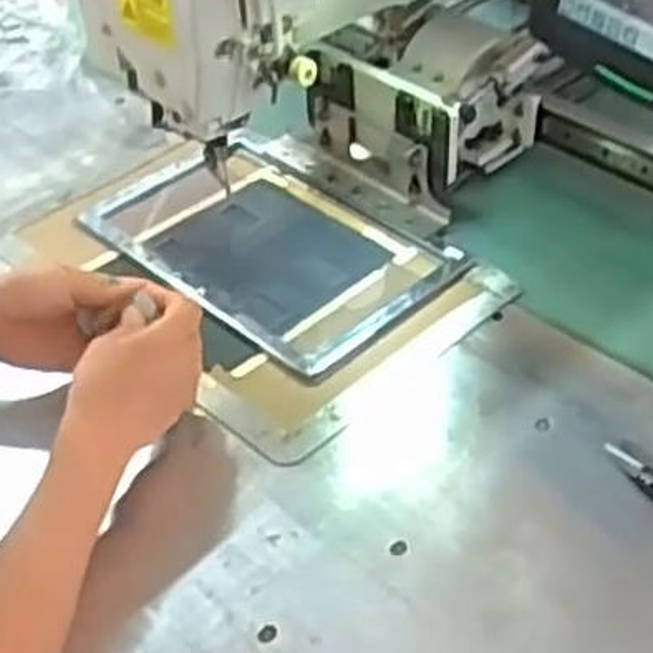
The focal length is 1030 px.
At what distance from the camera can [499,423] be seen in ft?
2.41

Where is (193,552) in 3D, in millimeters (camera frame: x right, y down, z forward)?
(-85, 144, 650)

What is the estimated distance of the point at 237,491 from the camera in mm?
691

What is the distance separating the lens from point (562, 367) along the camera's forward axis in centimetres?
77.1

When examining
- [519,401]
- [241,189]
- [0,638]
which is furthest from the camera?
[241,189]

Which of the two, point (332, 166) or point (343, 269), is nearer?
point (343, 269)

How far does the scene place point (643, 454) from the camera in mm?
696

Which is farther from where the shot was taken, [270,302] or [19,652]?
[270,302]

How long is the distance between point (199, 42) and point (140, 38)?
7.2cm

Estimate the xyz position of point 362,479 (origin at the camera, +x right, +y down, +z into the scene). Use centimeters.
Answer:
(2.4, 10.4, 69.1)

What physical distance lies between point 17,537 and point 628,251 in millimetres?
578

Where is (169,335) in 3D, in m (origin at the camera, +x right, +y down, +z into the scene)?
(-0.102, 0.007, 0.687)

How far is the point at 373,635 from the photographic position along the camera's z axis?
595 mm

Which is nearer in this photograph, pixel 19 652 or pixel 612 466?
pixel 19 652

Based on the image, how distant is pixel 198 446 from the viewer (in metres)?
0.73

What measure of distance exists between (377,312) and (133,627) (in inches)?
12.77

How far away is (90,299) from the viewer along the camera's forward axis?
0.74 m

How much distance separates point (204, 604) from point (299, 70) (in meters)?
0.42

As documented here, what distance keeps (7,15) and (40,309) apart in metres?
0.67

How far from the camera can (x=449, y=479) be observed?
0.69 meters

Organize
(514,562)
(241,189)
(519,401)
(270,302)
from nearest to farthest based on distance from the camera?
(514,562)
(519,401)
(270,302)
(241,189)

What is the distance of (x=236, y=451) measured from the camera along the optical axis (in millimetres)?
719

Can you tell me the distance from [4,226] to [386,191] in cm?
34.1
